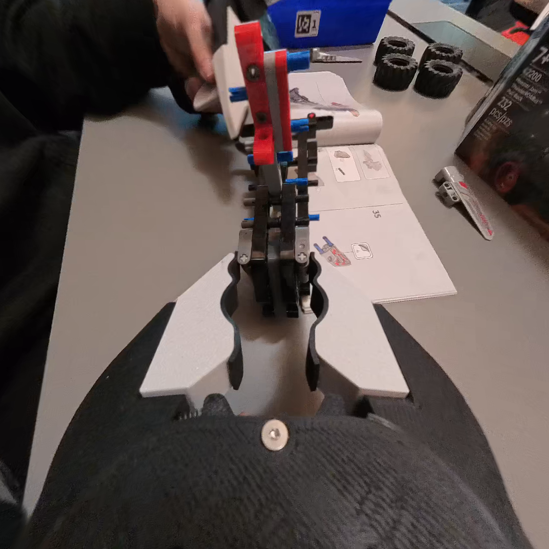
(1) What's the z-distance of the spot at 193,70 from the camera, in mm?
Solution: 249 millimeters.
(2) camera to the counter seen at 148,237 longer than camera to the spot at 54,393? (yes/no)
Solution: Yes.
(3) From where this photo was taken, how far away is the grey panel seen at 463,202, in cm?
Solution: 22.5 centimeters.
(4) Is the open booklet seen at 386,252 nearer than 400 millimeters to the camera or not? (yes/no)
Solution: Yes.
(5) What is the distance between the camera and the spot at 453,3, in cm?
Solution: 283.3 centimeters.
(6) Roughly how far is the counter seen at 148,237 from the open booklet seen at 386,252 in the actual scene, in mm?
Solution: 211 millimeters.
